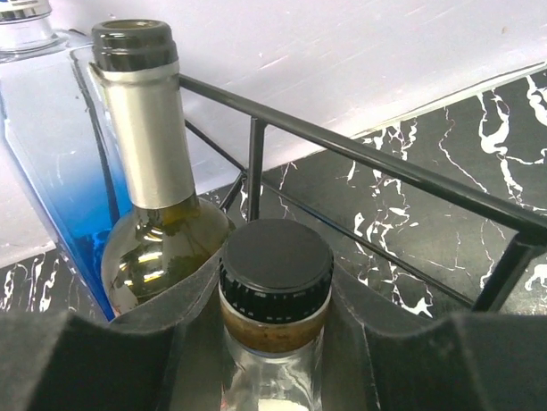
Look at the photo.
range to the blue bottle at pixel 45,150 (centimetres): 17
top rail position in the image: 419,176
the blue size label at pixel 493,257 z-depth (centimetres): No blue size label visible.
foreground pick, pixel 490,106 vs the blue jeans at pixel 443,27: Not found.
